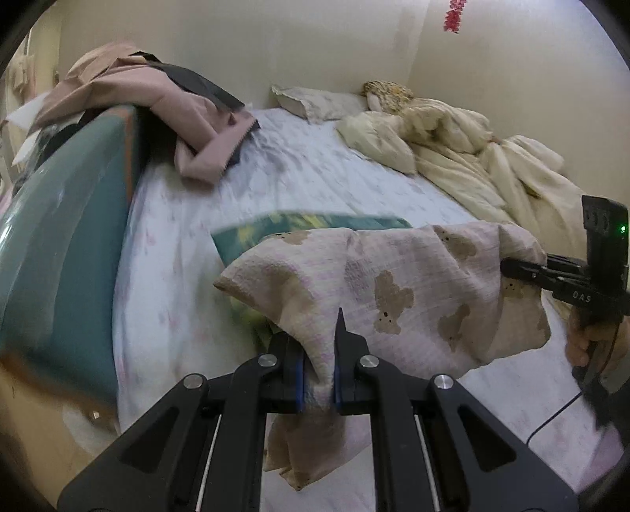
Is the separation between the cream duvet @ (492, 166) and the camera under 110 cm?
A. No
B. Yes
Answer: B. Yes
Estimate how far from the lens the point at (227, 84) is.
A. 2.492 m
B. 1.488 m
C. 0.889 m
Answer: C. 0.889 m
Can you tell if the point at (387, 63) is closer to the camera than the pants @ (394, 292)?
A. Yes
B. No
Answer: B. No
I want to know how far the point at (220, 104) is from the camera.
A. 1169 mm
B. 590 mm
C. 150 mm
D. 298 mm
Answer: B. 590 mm
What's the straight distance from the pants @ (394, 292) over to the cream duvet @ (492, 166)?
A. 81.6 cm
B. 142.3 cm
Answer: A. 81.6 cm
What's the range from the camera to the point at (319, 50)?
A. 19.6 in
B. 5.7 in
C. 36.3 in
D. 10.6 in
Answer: C. 36.3 in
